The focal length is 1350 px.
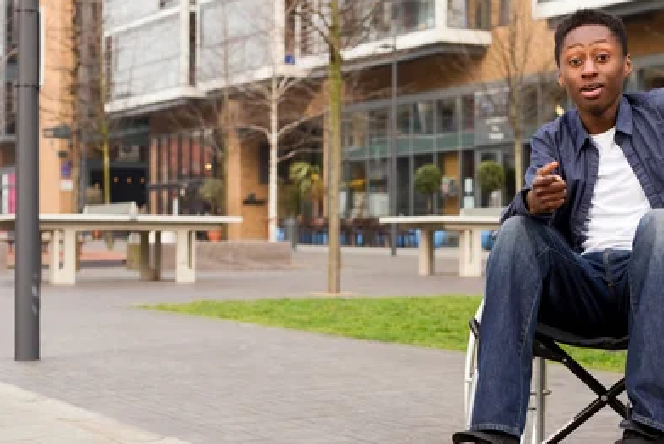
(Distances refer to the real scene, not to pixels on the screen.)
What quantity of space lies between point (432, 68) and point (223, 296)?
1020 inches

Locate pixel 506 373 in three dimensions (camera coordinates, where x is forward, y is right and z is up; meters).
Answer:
(3.81, 0.50, -0.43)

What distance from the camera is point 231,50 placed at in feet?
151

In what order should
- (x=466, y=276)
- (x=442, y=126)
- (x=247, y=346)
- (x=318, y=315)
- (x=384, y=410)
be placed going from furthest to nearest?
(x=442, y=126)
(x=466, y=276)
(x=318, y=315)
(x=247, y=346)
(x=384, y=410)

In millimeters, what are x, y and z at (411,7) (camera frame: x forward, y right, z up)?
(39152, 2307, 6180)

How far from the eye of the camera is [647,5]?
3103 cm

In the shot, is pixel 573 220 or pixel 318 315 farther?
pixel 318 315

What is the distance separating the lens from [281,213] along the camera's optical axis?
166ft

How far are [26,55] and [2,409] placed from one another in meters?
3.08

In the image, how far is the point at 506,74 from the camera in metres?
36.6

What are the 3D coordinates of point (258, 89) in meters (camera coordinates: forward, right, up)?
(41.28, -2.21, 4.01)

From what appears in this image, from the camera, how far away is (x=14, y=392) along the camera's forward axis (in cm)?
749

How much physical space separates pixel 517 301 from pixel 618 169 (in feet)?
2.11

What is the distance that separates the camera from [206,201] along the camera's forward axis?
179 ft

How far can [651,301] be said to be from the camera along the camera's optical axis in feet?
12.2

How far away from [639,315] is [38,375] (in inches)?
218

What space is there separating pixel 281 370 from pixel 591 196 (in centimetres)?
483

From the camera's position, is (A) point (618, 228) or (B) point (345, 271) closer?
(A) point (618, 228)

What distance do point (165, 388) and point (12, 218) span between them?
11.8 m

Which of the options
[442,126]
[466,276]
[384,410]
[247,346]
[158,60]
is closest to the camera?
[384,410]

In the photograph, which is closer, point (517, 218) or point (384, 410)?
point (517, 218)

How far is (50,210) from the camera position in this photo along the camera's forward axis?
202 ft

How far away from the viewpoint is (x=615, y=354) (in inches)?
380
